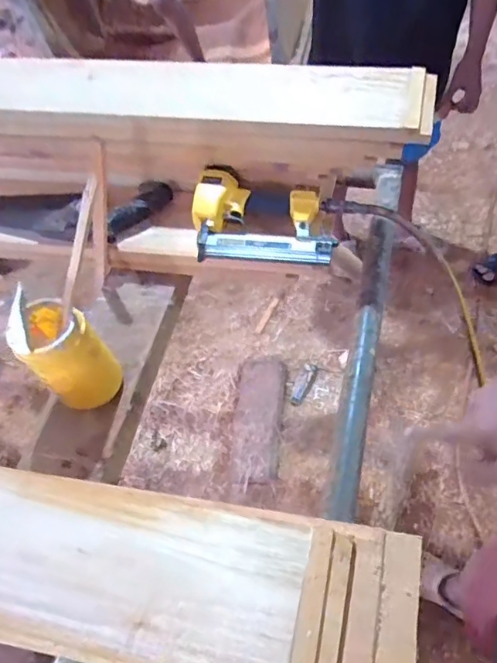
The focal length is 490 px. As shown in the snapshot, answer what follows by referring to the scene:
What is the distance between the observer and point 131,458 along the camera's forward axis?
1.564 meters

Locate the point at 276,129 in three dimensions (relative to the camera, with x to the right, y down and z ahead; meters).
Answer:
(0.045, -0.293, 0.765)

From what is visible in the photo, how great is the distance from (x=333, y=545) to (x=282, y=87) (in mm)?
724

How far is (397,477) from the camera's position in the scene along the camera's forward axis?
4.569ft

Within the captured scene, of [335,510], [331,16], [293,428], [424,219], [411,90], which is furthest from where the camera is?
[424,219]

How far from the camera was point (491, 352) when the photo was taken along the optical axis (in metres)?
1.648

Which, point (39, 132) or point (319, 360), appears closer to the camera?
point (39, 132)

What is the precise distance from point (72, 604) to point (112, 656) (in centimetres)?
6.2

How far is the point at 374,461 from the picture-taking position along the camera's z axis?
142.5cm

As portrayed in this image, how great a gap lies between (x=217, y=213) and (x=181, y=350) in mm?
996

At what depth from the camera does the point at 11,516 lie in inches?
19.87

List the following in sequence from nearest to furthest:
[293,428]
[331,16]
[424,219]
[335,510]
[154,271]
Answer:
[335,510] < [154,271] < [331,16] < [293,428] < [424,219]

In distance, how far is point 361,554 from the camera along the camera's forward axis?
446mm

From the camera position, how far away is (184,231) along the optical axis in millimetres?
855

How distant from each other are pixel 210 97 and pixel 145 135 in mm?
170

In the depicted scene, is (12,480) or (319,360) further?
(319,360)

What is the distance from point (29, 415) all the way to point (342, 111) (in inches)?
53.74

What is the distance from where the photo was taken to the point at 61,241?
2.896 feet

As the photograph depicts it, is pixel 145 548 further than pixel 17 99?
No

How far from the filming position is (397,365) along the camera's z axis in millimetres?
1573

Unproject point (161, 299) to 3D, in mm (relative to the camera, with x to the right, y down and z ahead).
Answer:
(-140, -49, 845)

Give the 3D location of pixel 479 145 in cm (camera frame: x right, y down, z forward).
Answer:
(106.7, -84.7, 227.9)

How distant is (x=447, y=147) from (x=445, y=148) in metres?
0.031
